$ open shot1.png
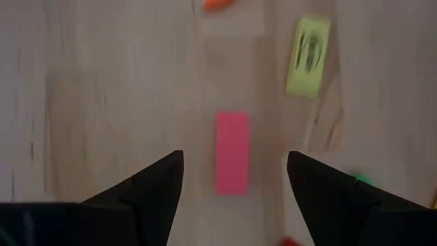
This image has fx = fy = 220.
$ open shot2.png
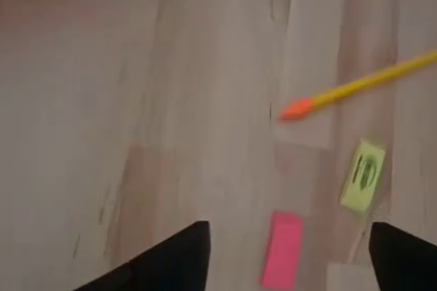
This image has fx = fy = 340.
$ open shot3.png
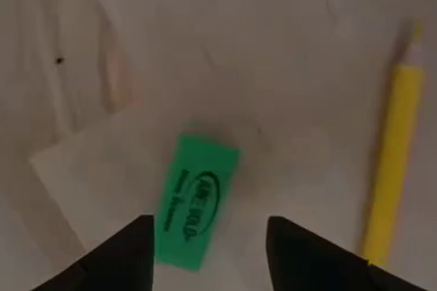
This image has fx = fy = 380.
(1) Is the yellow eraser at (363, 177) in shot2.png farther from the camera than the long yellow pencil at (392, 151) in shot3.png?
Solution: Yes.
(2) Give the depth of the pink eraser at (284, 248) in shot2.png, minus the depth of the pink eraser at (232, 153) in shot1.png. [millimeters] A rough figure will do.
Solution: 88 millimeters.
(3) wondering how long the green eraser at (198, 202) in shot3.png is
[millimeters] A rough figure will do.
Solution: 47 millimeters.
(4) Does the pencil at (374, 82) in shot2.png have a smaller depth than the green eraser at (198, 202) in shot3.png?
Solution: No.
